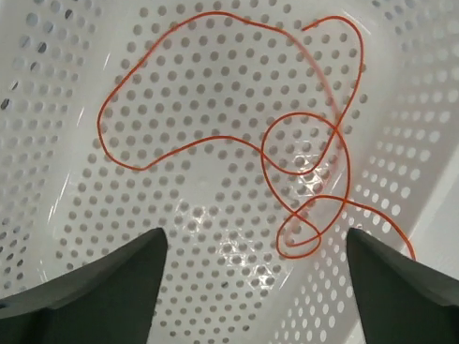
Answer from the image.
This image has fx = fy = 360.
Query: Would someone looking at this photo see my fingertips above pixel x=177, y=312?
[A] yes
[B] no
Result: [A] yes
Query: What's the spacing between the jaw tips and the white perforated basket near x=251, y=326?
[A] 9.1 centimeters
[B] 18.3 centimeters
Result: [B] 18.3 centimeters
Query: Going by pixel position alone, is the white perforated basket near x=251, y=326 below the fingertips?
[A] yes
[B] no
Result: [A] yes
